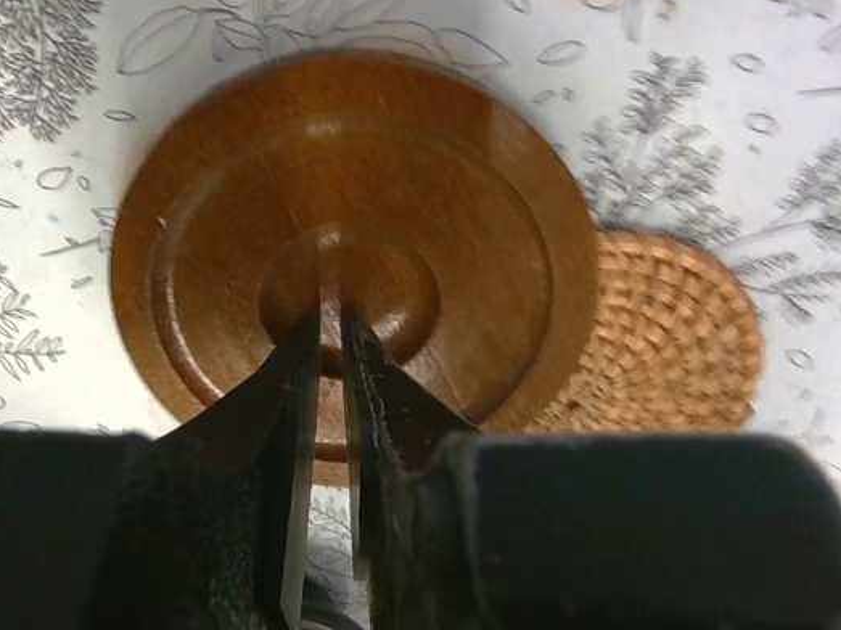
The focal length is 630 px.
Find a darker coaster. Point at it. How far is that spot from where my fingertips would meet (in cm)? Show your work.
Where the fingertips would meet: pixel (330, 330), depth ≈ 14.9 cm
Darker coaster: pixel (344, 180), depth ≈ 12.9 cm
Forward = object depth - fingertip depth = 12.9 - 14.9 = -2.0 cm
Right of the fingertips ≈ 0.3 cm
Down from the fingertips ≈ -3.3 cm
Distance = √(forward² + right² + down²) = √((-2.0)² + 0.3² + (-3.3)²) = 3.9 cm
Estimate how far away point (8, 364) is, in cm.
16.7
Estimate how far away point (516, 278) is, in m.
0.137
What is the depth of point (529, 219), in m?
0.131
